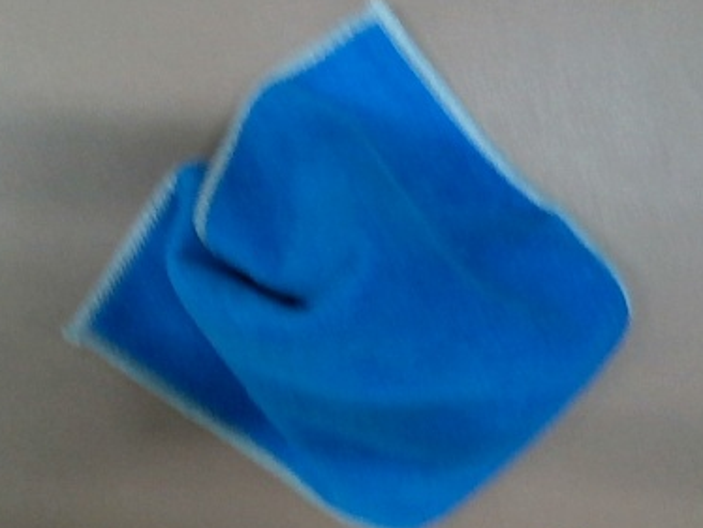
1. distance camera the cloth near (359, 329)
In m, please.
0.243 m.
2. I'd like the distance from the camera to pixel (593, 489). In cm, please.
26.9 cm.
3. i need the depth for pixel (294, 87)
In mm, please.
248 mm.
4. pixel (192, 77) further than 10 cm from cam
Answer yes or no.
Yes.
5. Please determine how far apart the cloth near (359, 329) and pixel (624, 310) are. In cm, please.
9.4 cm.
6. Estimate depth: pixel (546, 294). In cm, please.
25.1 cm.
